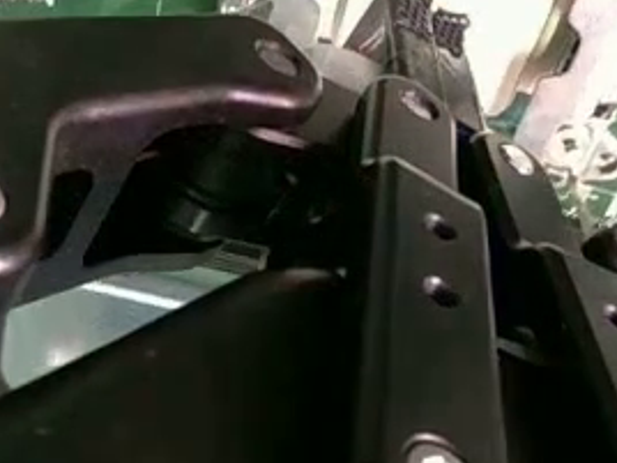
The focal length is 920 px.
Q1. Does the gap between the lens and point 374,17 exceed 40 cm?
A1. Nope

